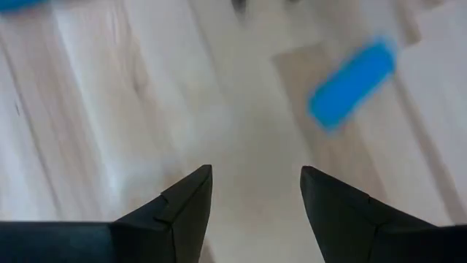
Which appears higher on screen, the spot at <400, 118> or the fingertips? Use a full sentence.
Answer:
In the picture, the spot at <400, 118> appears higher than the fingertips.
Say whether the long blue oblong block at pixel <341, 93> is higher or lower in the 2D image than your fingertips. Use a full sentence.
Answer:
In the 2D image, the long blue oblong block at pixel <341, 93> appears higher than the fingertips.
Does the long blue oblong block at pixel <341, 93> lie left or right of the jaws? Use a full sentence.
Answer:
To bring the tool in line with the long blue oblong block at pixel <341, 93>, nudge it right.
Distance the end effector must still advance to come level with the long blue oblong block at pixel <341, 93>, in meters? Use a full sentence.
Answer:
In the gripper's forward direction, the gap from the tips to the long blue oblong block at pixel <341, 93> measures 0.082 m.
